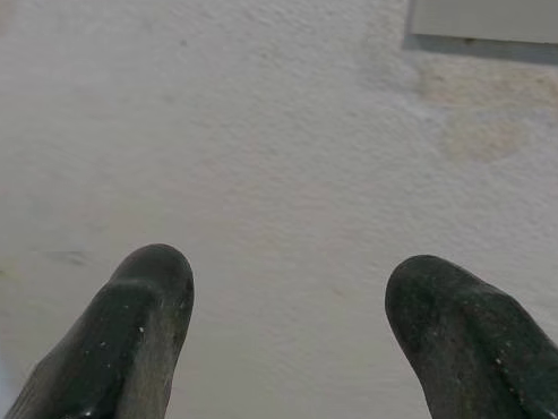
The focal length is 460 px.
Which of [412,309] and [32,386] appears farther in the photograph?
[412,309]

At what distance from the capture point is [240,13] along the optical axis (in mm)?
226

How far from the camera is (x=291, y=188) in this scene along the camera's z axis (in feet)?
0.840

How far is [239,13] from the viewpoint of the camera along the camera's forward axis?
22.6 cm

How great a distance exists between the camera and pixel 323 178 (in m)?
0.249

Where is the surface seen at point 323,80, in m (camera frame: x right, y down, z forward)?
(0.021, -0.062, 0.230)

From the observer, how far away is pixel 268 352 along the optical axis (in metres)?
0.304

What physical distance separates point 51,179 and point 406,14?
0.227m

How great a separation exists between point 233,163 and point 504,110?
0.445 ft

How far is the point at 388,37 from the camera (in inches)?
8.50

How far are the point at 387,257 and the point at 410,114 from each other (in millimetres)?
79

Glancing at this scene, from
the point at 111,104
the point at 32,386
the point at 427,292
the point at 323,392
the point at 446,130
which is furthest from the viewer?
the point at 323,392

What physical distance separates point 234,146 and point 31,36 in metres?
0.129

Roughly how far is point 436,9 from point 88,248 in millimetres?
247

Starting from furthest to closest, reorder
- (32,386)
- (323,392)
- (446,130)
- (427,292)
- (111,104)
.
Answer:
(323,392), (111,104), (446,130), (427,292), (32,386)

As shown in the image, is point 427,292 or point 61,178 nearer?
point 427,292

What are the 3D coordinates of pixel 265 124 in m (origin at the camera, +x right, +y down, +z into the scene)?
(-0.007, -0.045, 0.245)

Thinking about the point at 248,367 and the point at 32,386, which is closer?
the point at 32,386

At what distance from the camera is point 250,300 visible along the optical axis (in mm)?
292

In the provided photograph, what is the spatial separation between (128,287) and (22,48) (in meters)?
0.242

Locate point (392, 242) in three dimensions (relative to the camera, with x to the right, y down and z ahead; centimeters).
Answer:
(6.1, 1.8, 25.4)

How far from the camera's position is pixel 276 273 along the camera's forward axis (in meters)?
0.279

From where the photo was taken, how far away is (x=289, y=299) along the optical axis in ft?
0.934
